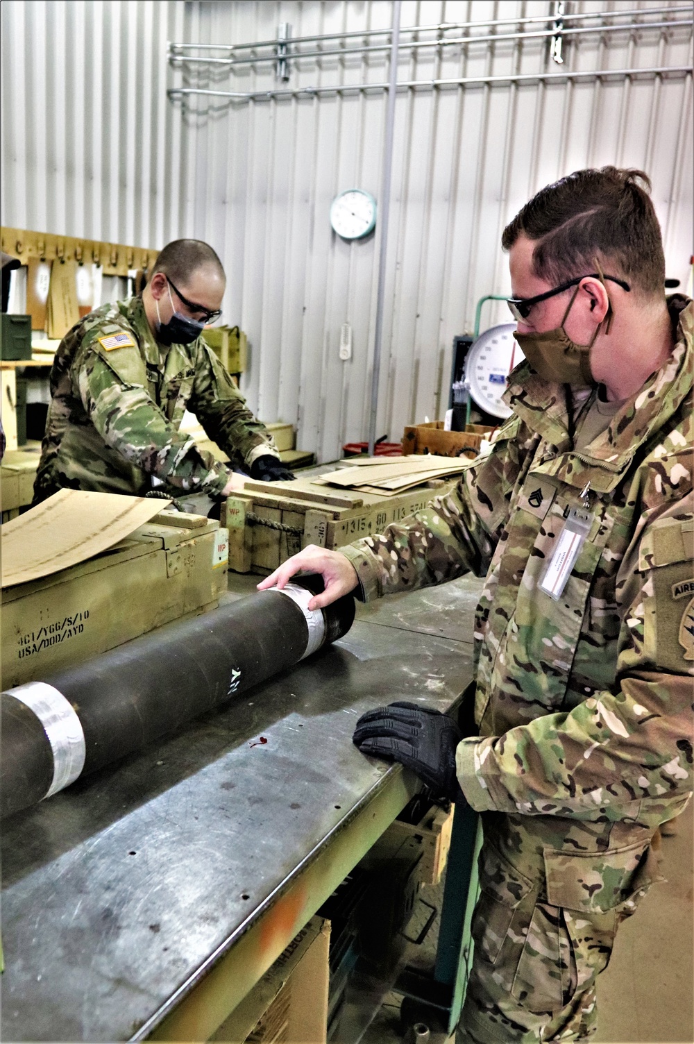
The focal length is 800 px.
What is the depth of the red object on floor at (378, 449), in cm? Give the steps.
Edge pixels: (342, 449), (402, 447)
Real size ≈ 37.0 cm
Apparent size = √((402 - 342)² + (449 - 447)²) = 60 px
Depth = focal length · real size / apparent size = 800 · 37.0 / 60 = 493.3 cm
